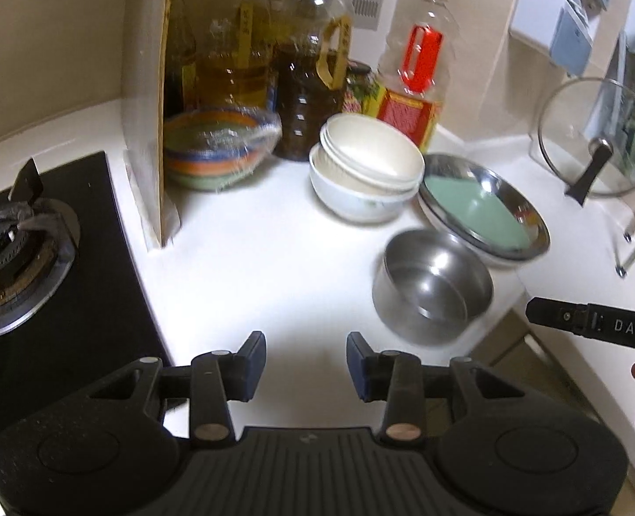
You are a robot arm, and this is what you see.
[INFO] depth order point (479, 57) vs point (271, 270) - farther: point (479, 57)
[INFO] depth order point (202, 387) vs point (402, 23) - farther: point (402, 23)
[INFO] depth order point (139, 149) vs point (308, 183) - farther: point (308, 183)
